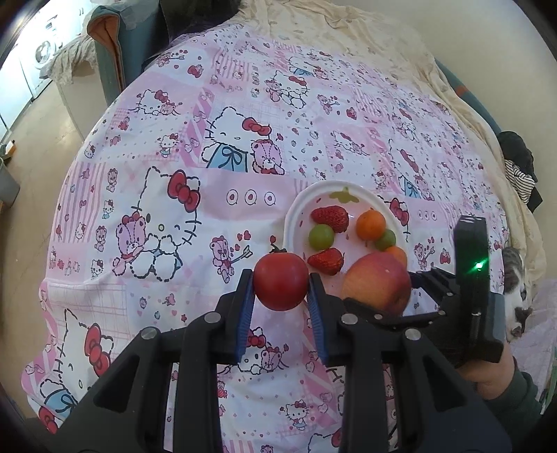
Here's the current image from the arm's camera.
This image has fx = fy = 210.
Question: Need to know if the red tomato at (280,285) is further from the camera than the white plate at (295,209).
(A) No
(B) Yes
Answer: (A)

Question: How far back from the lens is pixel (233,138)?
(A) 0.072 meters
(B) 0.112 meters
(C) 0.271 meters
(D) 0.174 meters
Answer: (C)

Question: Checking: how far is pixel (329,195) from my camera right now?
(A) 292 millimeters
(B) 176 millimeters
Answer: (A)

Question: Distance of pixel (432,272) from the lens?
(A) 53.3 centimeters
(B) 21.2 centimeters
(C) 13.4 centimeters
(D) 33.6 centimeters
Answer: (B)

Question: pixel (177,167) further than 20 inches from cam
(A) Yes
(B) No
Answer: (B)

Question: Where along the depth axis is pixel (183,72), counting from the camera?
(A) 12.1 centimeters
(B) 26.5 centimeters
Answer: (B)

